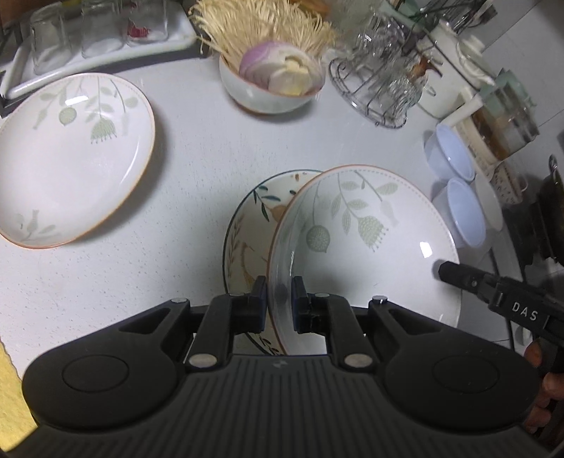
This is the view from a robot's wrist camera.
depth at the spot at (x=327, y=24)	0.260 m.
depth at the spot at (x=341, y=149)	0.326 m.
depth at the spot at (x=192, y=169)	0.239 m.
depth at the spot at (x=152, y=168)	0.223 m.
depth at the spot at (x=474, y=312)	0.341 m.
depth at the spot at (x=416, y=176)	0.379 m.
